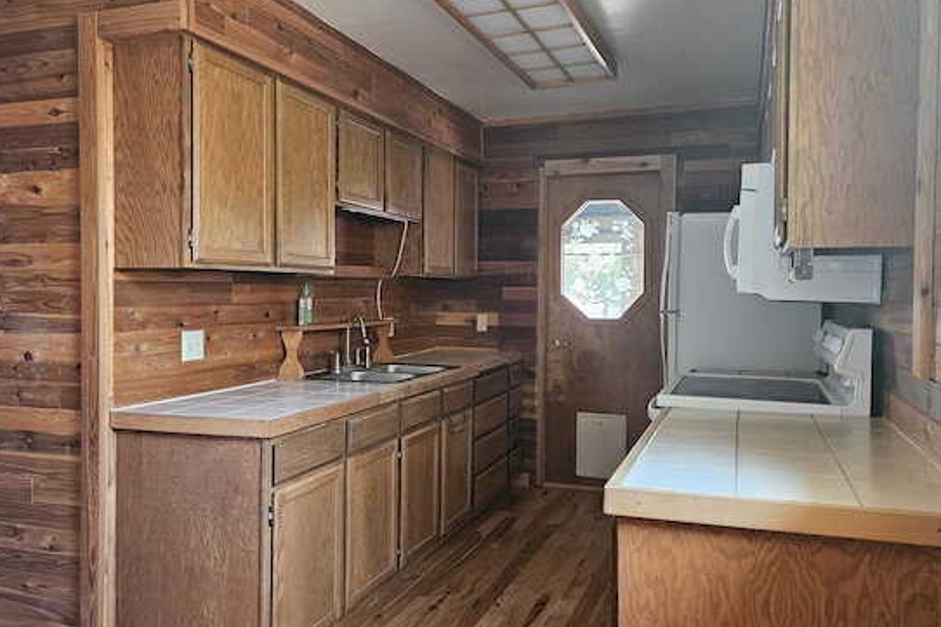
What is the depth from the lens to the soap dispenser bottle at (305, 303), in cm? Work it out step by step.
Edges: (305, 281), (304, 326)
True size parallel to the image plane: about 21.2 cm
Size in pixels = sqrt((305 - 304)^2 + (326 - 281)^2) = 45 px
Focal length: about 690 px
Depth = focal length * true size / size in pixels = 690 * 21.2 / 45 = 325.1 cm
